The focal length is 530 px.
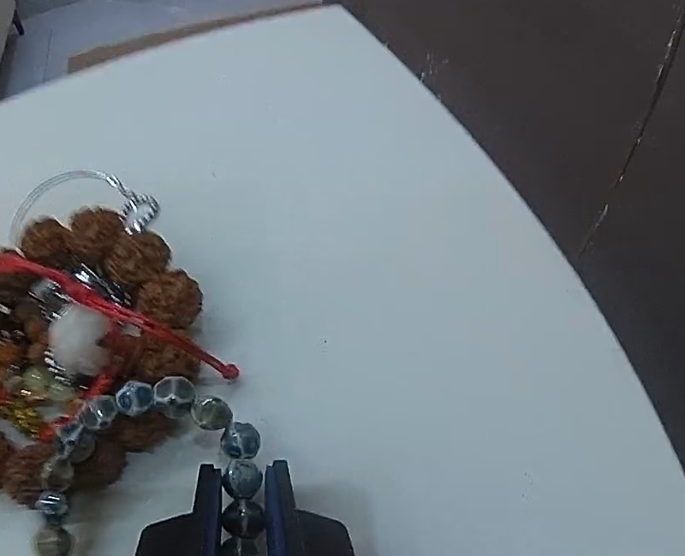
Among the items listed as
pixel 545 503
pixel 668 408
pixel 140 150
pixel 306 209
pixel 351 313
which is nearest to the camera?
pixel 545 503

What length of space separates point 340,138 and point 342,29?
0.101 m

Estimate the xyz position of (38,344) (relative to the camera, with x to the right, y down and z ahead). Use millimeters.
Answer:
(-87, 18, 133)

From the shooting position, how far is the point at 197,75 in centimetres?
24.7

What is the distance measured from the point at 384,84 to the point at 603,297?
0.520m

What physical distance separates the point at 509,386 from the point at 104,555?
12.4 centimetres

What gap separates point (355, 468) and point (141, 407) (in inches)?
2.29

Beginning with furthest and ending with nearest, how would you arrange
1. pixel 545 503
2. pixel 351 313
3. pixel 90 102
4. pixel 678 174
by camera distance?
1. pixel 678 174
2. pixel 90 102
3. pixel 351 313
4. pixel 545 503

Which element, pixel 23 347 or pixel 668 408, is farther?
pixel 668 408

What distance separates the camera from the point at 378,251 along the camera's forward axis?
6.99 inches

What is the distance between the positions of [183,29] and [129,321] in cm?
131.0

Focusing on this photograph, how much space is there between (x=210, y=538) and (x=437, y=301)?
0.105 m

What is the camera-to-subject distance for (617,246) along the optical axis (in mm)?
587

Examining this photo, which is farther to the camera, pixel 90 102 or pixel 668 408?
pixel 668 408

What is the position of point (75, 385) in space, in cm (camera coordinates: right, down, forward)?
(-7.3, 2.9, 13.0)

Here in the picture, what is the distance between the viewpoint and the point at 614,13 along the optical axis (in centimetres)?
47.2

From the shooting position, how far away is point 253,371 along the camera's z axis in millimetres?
150

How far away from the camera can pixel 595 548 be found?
118 mm

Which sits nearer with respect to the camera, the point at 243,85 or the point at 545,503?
the point at 545,503

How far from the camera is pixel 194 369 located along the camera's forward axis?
142mm

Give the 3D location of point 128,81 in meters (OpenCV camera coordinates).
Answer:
(-0.107, -0.107, 0.248)

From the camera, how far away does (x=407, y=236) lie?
0.182 meters

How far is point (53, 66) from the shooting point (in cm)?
113.6
